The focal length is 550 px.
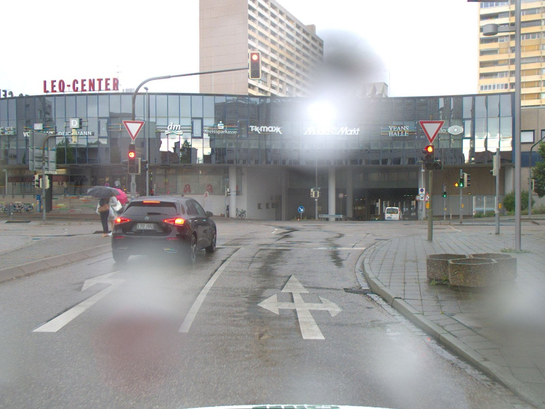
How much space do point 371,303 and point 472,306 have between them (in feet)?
4.67

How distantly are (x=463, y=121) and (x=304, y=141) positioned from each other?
55.1 ft

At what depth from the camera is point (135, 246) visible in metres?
11.6

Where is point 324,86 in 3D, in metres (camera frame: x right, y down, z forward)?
(6.16, -13.49, 65.92)

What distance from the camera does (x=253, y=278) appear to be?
1049 cm

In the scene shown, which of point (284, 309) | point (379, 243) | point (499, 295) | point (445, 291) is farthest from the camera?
point (379, 243)

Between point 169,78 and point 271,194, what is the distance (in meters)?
49.1

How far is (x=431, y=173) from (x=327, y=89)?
15813 mm

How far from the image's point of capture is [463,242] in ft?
56.9

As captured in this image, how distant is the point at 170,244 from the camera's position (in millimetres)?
11624

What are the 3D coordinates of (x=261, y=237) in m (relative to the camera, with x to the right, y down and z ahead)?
(-0.40, 1.16, 20.61)

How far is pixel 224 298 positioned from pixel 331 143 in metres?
52.4

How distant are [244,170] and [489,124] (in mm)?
26832

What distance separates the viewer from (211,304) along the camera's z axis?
810cm

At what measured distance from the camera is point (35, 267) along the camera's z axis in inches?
413

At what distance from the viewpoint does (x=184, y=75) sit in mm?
20817

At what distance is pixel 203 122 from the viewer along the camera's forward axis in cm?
5703

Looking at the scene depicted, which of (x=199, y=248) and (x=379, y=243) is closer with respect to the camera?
(x=199, y=248)

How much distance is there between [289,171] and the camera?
73.9 metres

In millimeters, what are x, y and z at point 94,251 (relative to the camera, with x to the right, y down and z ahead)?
(-4416, 1116, 13618)

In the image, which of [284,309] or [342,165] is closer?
[284,309]

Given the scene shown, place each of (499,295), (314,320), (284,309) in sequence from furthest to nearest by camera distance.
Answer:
(499,295) → (284,309) → (314,320)

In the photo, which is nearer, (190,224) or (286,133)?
(190,224)
